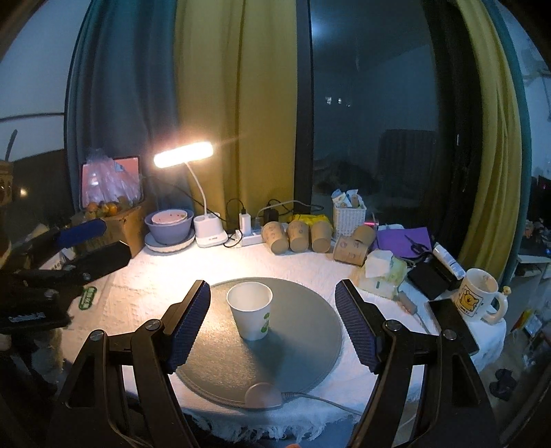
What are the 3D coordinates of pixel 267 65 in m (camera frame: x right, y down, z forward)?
(-0.014, -0.462, 0.487)

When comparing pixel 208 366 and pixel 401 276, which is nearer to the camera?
pixel 208 366

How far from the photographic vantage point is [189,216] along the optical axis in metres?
0.653

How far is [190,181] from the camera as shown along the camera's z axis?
0.639 metres

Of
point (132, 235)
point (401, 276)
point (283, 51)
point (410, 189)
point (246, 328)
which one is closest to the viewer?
point (246, 328)

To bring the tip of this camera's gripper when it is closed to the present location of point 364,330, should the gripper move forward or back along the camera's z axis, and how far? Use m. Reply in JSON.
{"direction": "back", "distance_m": 0.054}

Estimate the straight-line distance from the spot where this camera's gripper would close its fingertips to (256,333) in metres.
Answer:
0.233

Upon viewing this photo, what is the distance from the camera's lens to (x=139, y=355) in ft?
0.171

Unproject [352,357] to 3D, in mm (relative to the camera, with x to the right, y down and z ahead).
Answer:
(131, 216, 280)

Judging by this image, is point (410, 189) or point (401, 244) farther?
point (410, 189)

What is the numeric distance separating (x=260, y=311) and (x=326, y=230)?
0.394 metres

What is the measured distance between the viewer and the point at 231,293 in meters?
0.328

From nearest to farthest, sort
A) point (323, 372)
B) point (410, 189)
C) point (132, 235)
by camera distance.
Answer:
1. point (323, 372)
2. point (132, 235)
3. point (410, 189)

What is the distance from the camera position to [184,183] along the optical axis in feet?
2.135

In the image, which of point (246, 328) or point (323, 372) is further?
point (246, 328)

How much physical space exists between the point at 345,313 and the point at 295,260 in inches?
18.85

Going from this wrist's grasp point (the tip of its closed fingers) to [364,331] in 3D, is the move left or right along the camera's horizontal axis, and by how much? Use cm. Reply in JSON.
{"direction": "right", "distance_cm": 3.8}

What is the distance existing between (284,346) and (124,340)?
302 millimetres

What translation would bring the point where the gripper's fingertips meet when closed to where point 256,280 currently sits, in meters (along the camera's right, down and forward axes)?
(-0.040, 0.093, 0.361)

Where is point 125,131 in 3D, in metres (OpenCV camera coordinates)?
(-0.514, -0.330, 0.557)

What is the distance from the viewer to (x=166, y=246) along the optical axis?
0.605 m

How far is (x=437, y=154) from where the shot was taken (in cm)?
83.2

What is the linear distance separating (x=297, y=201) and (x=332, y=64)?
552 mm

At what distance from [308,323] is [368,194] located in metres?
0.670

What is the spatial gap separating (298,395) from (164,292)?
14.22 inches

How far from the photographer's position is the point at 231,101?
0.563 meters

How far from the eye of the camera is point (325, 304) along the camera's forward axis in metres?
0.403
